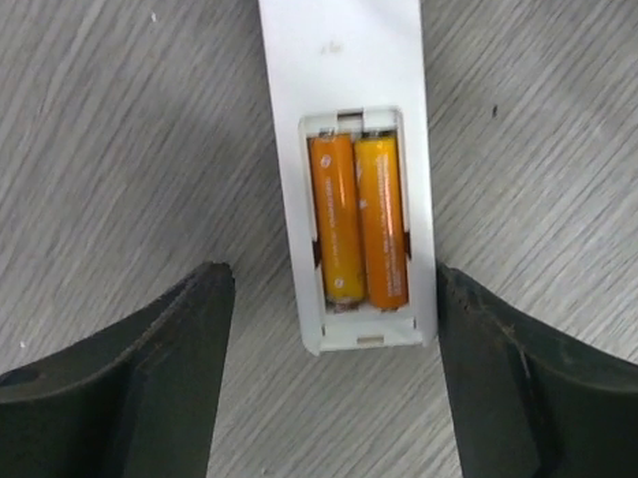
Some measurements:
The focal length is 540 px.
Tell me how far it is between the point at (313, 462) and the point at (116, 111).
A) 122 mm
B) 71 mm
A)
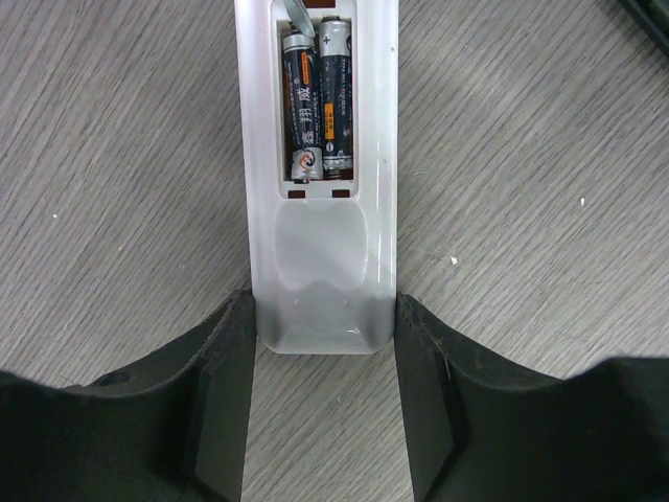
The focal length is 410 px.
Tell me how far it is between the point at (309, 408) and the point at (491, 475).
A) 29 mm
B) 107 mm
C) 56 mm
B)
